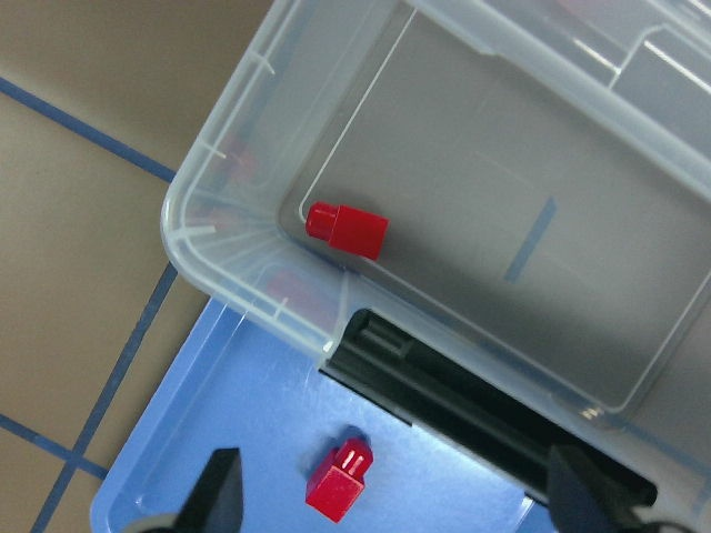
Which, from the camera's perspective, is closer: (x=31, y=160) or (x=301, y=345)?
(x=301, y=345)

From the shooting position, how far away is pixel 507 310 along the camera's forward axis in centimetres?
41.0

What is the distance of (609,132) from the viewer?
399 mm

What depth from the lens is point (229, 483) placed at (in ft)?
0.428

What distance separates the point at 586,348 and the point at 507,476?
0.672ft

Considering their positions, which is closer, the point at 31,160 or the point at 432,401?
the point at 432,401

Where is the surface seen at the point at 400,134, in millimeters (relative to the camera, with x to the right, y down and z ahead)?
(31, -101, 396)

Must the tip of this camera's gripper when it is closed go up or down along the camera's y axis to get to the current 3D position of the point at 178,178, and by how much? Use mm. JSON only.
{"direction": "up", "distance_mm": 98}

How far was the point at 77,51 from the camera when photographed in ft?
1.267

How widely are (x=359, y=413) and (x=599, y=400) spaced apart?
0.643 ft

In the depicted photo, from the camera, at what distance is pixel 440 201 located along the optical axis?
0.401m

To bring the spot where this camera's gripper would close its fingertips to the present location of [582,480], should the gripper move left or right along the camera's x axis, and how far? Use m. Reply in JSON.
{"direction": "right", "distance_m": 0.042}

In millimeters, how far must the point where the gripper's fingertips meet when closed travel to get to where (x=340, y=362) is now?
80

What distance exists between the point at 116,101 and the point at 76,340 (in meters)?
0.190

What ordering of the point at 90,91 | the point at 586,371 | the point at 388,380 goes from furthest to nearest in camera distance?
the point at 586,371, the point at 90,91, the point at 388,380

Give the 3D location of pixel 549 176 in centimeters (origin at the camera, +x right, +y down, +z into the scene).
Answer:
(14.8, -7.0, 40.1)

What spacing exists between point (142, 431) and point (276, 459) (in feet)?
0.349

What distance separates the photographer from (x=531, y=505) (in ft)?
1.407

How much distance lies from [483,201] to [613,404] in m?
0.199

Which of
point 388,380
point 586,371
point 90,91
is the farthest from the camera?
point 586,371

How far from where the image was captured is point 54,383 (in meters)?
0.411

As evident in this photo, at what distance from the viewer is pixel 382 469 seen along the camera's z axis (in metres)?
0.425

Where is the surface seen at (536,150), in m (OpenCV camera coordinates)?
(0.136, -0.090, 0.399)

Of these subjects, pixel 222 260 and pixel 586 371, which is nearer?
pixel 222 260

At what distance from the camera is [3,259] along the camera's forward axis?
40.1 cm

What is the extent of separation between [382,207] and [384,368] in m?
0.187

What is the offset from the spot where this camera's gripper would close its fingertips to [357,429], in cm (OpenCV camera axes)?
(-1.4, 7.5, 26.0)
